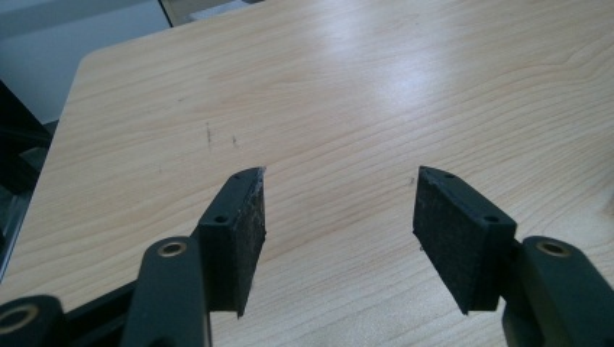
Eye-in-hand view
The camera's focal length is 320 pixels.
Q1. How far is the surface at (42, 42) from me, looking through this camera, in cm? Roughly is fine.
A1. Depth: 112 cm.

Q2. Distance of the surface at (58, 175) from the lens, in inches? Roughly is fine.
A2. The depth is 11 in.

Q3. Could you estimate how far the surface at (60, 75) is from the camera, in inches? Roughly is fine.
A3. It's roughly 47 in from the lens.

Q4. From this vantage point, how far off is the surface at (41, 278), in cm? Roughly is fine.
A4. Around 20 cm.

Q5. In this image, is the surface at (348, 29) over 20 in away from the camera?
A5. No

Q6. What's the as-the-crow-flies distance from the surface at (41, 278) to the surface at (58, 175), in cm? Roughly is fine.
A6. Around 10 cm, point to point.

